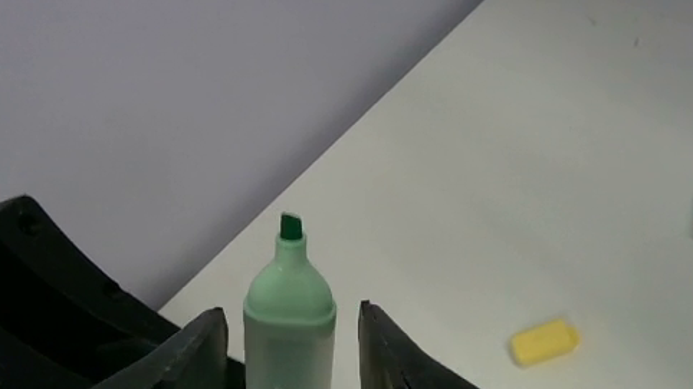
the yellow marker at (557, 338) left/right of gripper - Right.
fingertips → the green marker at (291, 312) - 0.9 centimeters.
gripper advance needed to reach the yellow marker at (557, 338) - 12.0 centimeters.
